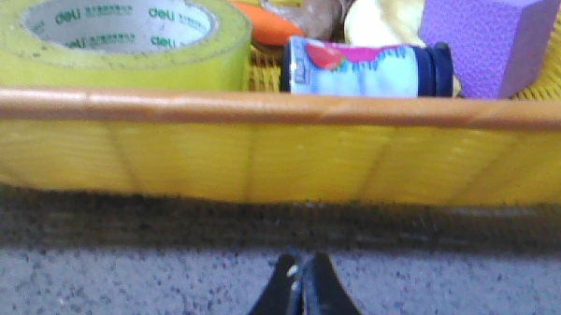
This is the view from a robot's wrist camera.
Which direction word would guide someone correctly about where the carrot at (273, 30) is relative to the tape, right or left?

right

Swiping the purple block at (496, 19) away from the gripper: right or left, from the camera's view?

right

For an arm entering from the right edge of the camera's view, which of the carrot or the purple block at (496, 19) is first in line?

the purple block

